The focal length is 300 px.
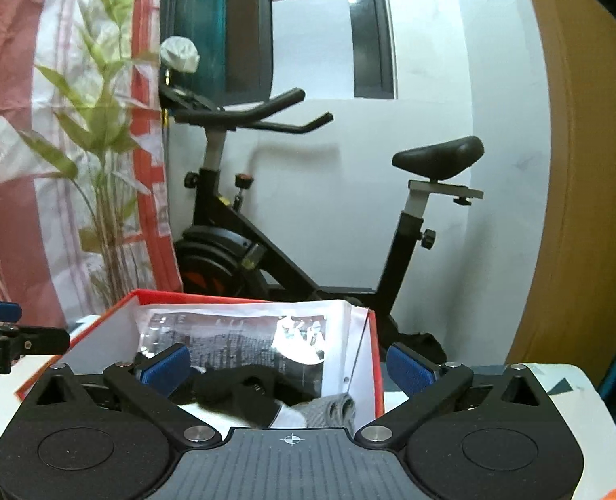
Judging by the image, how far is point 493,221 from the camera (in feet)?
2.339

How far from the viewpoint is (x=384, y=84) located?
997 mm

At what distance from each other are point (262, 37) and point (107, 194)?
954 millimetres

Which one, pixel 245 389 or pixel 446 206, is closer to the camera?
pixel 245 389

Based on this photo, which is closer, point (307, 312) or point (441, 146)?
point (307, 312)

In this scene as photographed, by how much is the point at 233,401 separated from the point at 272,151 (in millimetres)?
958

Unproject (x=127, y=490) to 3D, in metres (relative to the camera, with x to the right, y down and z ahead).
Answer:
(-0.032, 0.043, 0.034)

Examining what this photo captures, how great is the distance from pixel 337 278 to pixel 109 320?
34.71 inches

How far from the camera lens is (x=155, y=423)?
0.058 metres

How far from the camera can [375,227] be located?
40.40 inches

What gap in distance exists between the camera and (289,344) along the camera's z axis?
0.939 ft

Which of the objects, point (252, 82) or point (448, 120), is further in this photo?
point (252, 82)

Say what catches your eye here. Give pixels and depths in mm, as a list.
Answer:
- black sock [238,392]: 213 mm
- grey cloth [335,410]: 202 mm

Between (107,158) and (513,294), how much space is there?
0.935 meters

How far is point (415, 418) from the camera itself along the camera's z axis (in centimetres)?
6.4

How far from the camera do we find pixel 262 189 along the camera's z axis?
1082mm

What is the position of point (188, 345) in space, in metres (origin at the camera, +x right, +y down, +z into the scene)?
(-0.131, 0.105, 0.304)

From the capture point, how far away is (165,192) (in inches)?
29.11
